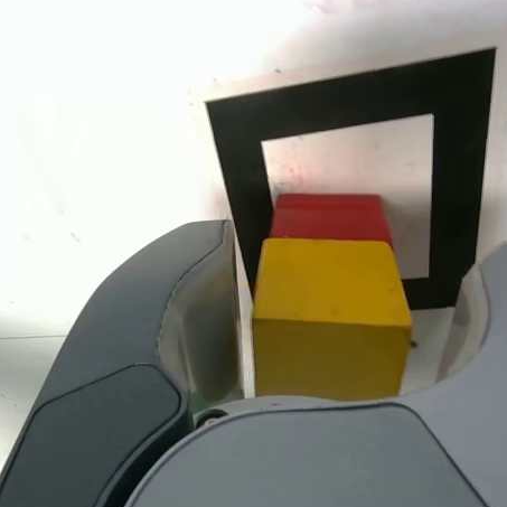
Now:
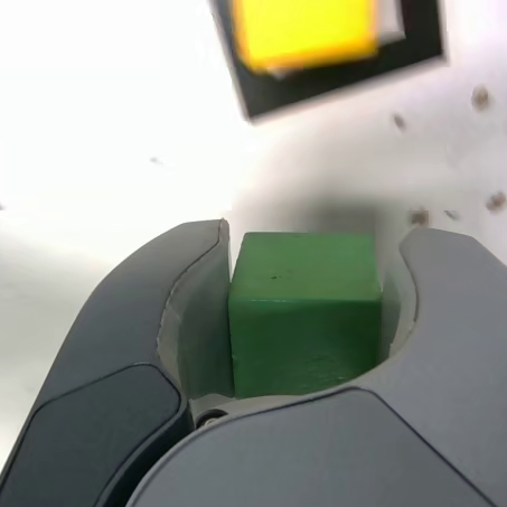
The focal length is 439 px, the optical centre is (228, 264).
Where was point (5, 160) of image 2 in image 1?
[6, 304]
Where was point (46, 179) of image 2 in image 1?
[47, 325]
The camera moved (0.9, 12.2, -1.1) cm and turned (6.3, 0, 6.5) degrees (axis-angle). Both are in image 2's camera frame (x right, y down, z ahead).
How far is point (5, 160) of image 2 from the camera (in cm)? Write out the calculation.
In image 1: (6, 304)
Lens distortion: small
Corrected for the turn = (6, 304) rotated by (-6.3, 0, -6.5) degrees = (11, 379)
Shift in y = 379 − 160 = 219 px
Pixels from centre = 379 − 264 = 115 px
Depth = (focal length × move down − pixels from centre × move ahead) / shift = (439 × 12.2 − 115 × (-1.1)) / 219 = (5355.8 − (-126.5)) / 219 = 5482.3 / 219 = 25.0 cm
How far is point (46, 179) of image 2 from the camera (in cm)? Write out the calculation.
In image 1: (47, 325)
Lens distortion: small
Corrected for the turn = (47, 325) rotated by (-6.3, 0, -6.5) degrees = (54, 396)
Shift in y = 396 − 179 = 217 px
Pixels from centre = 396 − 264 = 132 px
Depth = (focal length × move down − pixels from centre × move ahead) / shift = (439 × 12.2 − 132 × (-1.1)) / 217 = (5355.8 − (-145.2)) / 217 = 5501 / 217 = 25.4 cm
